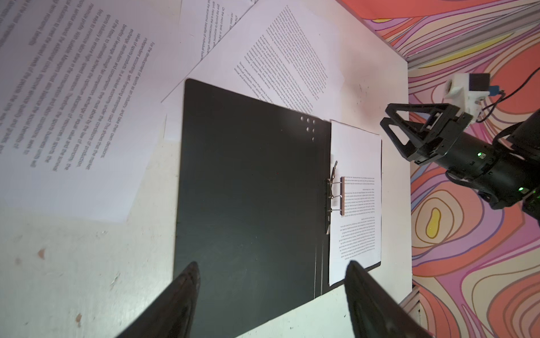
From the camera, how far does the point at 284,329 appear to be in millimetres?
311

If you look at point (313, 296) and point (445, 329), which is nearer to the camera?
point (313, 296)

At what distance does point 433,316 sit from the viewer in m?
0.628

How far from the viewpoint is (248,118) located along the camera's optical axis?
27.1 centimetres

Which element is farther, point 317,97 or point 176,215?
point 317,97

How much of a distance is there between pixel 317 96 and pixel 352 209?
0.242 m

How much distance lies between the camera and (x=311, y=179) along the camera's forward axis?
0.347m

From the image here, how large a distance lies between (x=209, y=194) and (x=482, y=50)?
824mm

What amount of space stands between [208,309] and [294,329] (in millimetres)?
169

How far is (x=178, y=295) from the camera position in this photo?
0.075m

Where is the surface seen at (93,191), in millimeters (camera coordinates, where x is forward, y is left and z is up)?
(177, 162, -19)

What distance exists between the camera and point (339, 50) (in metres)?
0.405

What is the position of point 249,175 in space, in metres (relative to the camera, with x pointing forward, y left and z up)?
(0.273, 0.029, -0.009)

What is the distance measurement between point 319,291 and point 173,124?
35.7 centimetres

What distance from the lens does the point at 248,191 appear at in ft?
0.891

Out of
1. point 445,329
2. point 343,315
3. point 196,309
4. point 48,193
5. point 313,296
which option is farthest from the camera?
point 445,329

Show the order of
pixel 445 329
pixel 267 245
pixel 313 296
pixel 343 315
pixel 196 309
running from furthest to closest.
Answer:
pixel 445 329
pixel 343 315
pixel 313 296
pixel 267 245
pixel 196 309

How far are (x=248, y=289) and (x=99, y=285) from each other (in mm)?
167

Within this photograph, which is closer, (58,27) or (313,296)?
(58,27)

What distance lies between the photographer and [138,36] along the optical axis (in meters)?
0.197

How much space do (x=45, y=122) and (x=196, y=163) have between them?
125 mm

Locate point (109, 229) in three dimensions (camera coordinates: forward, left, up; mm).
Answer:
(184, 153, -54)

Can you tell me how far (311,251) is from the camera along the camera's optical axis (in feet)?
1.138
